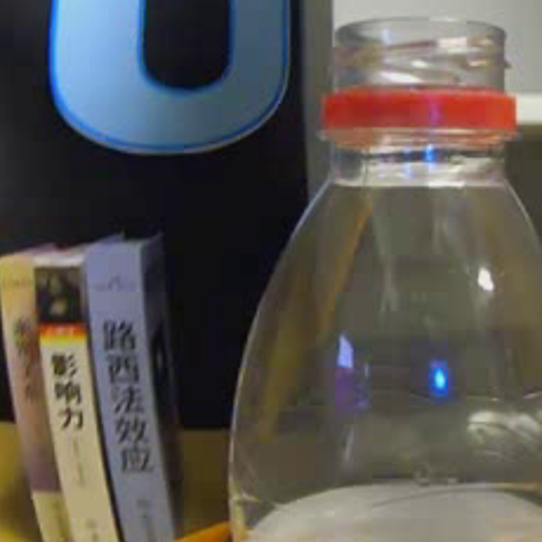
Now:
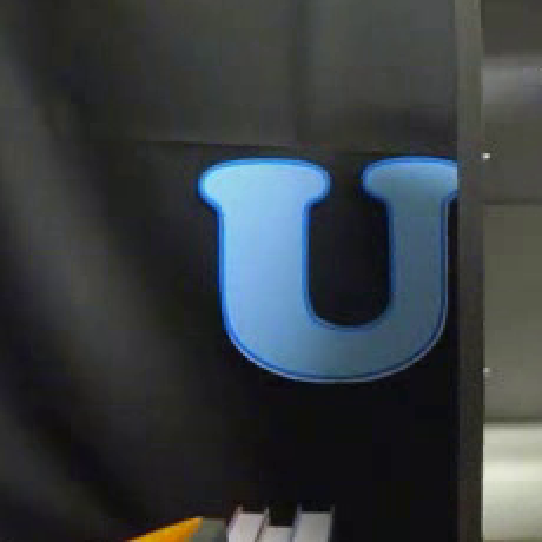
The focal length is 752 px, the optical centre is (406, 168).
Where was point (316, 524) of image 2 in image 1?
[136, 248]
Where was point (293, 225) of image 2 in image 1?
out of view
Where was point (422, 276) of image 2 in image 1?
[262, 41]
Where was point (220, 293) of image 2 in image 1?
[50, 55]
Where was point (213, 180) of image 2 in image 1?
out of view
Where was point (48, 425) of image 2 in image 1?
out of view
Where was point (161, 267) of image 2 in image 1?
out of view
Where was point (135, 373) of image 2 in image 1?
out of view
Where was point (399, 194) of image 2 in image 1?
out of view
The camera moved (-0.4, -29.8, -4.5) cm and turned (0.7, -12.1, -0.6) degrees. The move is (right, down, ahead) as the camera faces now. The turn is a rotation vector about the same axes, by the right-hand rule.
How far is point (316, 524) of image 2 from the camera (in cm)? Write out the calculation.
Same point in image 1: (136, 248)
Lens distortion: too large to triangulate
Estimated depth: about 62.2 cm
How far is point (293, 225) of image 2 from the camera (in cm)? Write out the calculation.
Same point in image 1: out of view, so can't triangulate
Estimated depth: about 88.0 cm
